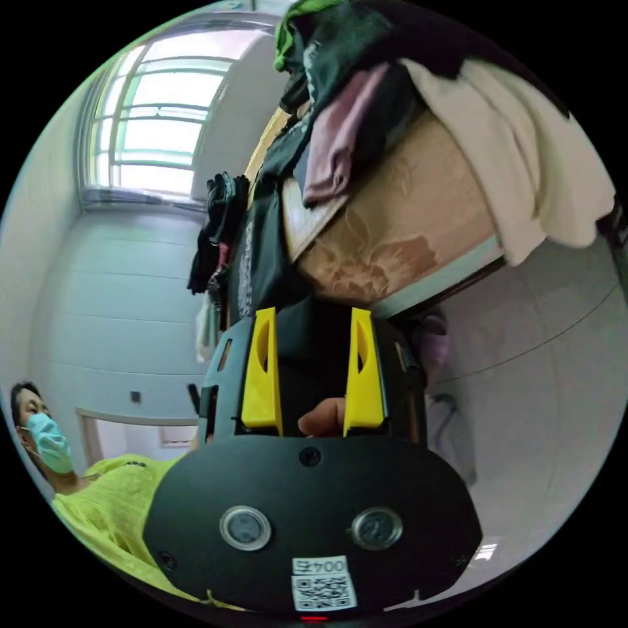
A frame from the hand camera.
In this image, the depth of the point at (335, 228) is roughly 22.6 cm.
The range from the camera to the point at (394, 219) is 18.8 cm.
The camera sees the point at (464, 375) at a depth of 52.6 cm.
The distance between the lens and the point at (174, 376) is 160.4 cm.
